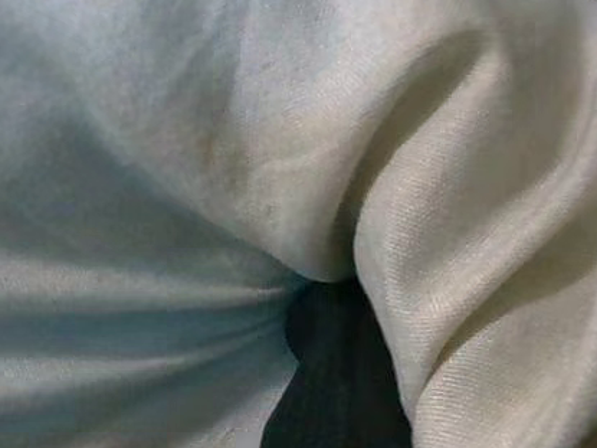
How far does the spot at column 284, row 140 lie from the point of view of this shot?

6.3 cm.

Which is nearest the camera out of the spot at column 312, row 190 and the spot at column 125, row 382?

The spot at column 312, row 190.

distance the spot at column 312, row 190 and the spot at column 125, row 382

4.6 cm.

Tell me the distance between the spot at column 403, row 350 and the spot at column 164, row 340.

4.0 cm.

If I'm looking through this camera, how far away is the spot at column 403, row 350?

6.0 cm.

